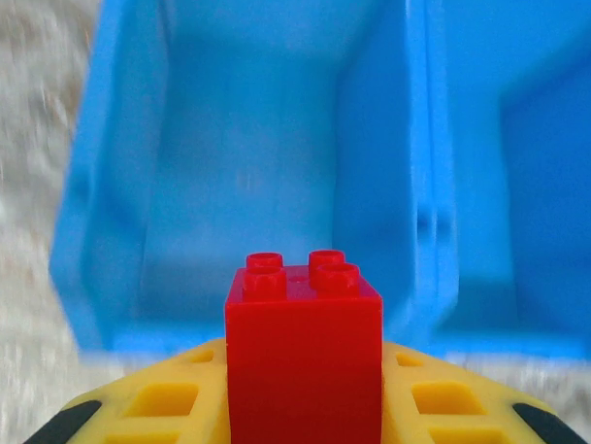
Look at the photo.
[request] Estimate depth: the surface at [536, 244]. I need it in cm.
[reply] 28.2 cm
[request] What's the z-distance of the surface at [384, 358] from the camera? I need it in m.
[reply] 0.079 m
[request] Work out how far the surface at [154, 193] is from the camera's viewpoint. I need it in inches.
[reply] 9.9 in
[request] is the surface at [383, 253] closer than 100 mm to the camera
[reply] nope
